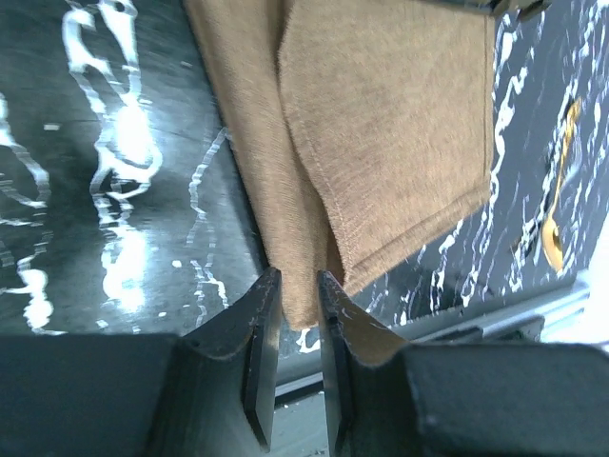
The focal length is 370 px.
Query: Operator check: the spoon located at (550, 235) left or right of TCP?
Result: Right, as far as I can tell.
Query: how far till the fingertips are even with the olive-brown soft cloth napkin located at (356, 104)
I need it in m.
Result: 0.128 metres or so.
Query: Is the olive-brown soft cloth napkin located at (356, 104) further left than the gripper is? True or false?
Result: False
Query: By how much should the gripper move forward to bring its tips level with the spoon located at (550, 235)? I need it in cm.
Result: About 21.2 centimetres, forward only.
